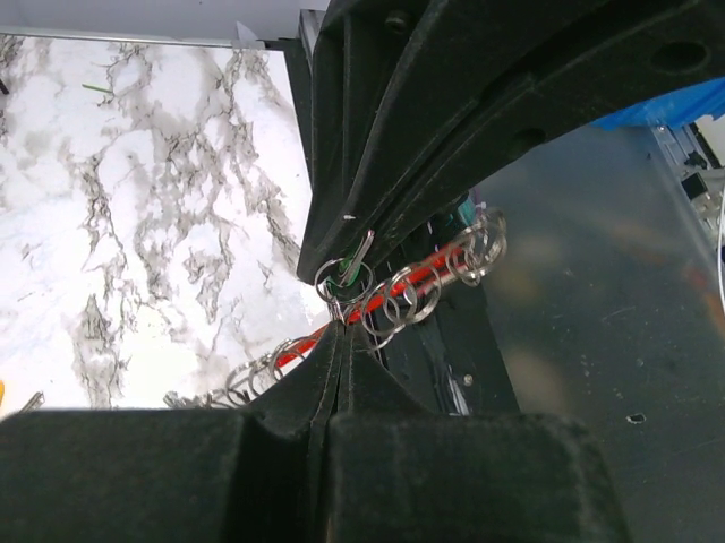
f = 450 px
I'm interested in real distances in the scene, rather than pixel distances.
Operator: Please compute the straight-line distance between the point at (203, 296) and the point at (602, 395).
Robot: Approximately 41.6 cm
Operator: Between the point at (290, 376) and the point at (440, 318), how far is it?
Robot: Approximately 36.4 cm
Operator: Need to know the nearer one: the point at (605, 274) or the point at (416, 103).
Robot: The point at (416, 103)
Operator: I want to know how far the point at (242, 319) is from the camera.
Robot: Approximately 39.9 cm
